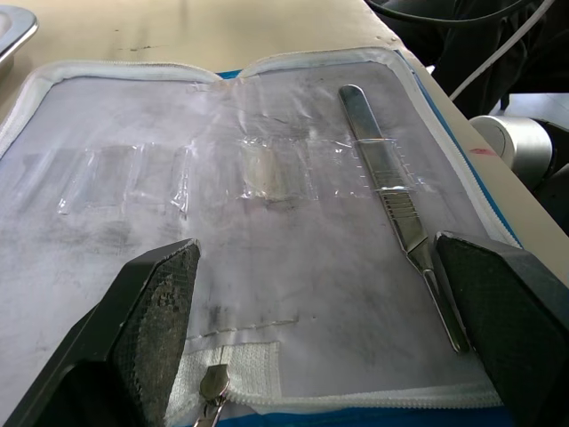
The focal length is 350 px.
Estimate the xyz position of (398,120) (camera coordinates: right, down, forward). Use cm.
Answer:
(4.5, -3.7, 14.1)

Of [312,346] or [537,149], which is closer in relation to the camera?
[312,346]

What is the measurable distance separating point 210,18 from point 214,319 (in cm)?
22.3

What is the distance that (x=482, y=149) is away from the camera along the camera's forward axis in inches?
5.27

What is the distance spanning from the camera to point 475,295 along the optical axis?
0.078m

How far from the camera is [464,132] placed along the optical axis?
0.140m

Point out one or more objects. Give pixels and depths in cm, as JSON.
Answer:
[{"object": "flat steel handle", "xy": [396, 204], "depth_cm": 11.3}]

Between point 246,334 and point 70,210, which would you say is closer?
point 246,334

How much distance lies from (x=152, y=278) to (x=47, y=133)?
107 mm

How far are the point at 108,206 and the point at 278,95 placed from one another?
0.282ft

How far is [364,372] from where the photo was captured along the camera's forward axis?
0.260 feet

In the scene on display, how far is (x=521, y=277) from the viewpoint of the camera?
6.6 cm

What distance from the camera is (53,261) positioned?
0.099 metres

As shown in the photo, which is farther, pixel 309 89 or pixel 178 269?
pixel 309 89

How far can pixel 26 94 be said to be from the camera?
0.157 metres

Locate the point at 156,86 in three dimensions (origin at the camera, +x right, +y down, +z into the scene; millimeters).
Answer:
(-60, -58, 163)

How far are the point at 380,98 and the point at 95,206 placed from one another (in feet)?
0.395

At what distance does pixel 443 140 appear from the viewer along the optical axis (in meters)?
0.131
